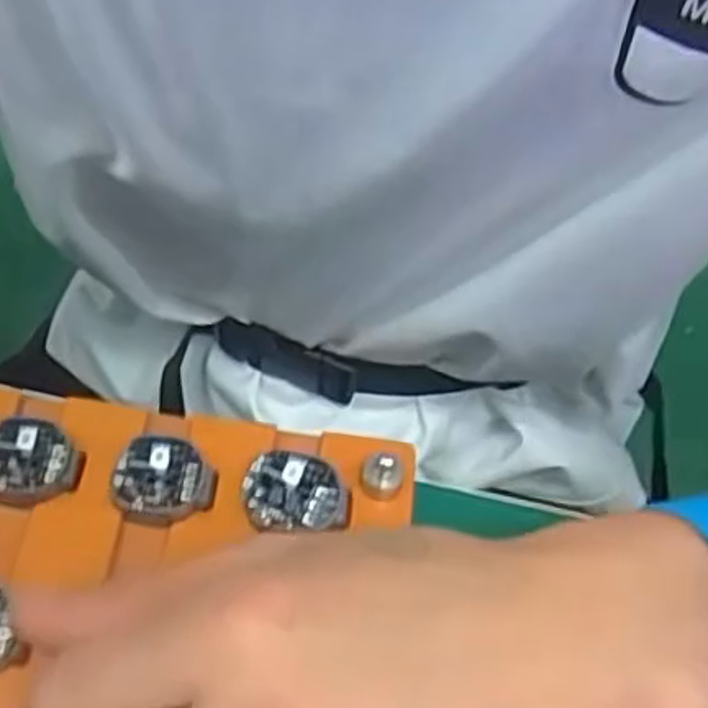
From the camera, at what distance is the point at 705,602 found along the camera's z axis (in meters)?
0.22

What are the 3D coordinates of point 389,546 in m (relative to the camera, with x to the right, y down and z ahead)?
(0.008, 0.043, 0.209)

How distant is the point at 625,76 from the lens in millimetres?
262

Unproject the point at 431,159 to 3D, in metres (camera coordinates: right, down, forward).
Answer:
(0.025, -0.062, 0.299)

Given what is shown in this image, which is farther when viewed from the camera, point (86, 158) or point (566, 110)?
point (86, 158)

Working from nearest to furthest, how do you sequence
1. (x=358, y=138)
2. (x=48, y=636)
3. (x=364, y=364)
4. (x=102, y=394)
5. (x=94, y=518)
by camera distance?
(x=48, y=636) → (x=94, y=518) → (x=358, y=138) → (x=364, y=364) → (x=102, y=394)

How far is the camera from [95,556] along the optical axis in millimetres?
256

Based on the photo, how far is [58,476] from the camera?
0.27m

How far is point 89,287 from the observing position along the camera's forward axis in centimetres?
52.2

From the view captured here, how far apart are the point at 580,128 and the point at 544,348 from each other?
0.10 meters

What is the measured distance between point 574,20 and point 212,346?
28.8 cm

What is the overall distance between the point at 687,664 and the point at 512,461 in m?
0.26

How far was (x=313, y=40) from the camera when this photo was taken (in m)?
0.27

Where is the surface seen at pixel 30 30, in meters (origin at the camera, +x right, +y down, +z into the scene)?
(-0.098, -0.098, 0.276)

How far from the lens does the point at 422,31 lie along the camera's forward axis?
263 mm

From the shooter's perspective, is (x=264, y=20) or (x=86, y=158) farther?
(x=86, y=158)

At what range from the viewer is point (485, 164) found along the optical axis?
0.30 metres

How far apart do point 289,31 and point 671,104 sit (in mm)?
110

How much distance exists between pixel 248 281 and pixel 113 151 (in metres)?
0.10

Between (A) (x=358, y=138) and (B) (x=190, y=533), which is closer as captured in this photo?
(B) (x=190, y=533)

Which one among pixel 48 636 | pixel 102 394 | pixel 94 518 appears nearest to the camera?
pixel 48 636

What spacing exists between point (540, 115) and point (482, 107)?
0.02 m

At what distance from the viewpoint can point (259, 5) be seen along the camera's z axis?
261 millimetres
